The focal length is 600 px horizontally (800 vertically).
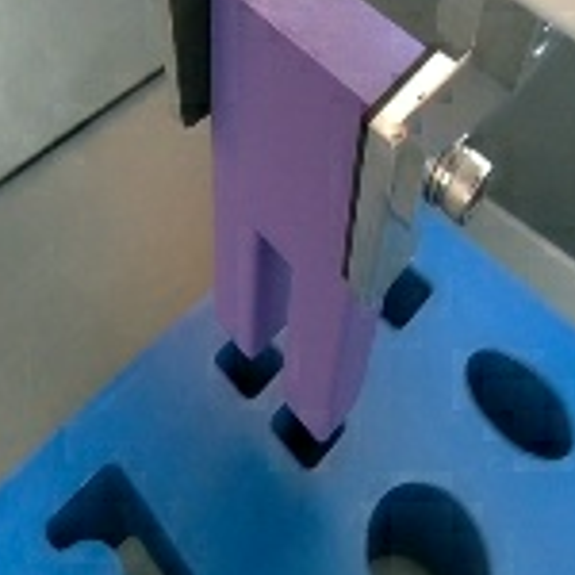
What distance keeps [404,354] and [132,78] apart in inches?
10.38

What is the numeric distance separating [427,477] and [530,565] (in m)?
0.040

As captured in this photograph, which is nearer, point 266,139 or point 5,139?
point 266,139

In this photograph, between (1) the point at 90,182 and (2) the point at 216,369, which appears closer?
(2) the point at 216,369

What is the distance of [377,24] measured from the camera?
129 mm

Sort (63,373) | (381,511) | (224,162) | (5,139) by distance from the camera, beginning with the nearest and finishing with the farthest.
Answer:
(224,162), (381,511), (63,373), (5,139)

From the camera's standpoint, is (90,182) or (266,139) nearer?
(266,139)

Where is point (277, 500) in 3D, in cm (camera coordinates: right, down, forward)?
(-0.4, 5.8, 21.8)

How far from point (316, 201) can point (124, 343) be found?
198 millimetres

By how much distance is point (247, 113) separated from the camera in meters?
0.145

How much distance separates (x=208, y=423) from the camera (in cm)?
23.2

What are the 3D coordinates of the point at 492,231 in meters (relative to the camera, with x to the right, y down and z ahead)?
(0.122, -0.025, 0.363)

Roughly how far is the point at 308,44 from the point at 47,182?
0.954ft

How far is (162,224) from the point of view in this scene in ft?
1.166

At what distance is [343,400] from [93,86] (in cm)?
29.6

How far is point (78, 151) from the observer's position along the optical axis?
15.17 inches

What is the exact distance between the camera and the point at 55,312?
31.8cm

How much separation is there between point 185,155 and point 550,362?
0.237 metres

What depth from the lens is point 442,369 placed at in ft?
0.820

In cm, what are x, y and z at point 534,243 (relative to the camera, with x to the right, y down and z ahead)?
(14.6, -2.0, 36.0)

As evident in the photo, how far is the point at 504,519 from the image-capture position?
21.8 cm

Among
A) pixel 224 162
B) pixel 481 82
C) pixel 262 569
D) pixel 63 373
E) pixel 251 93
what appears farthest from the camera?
pixel 63 373

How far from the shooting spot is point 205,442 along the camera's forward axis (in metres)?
0.228
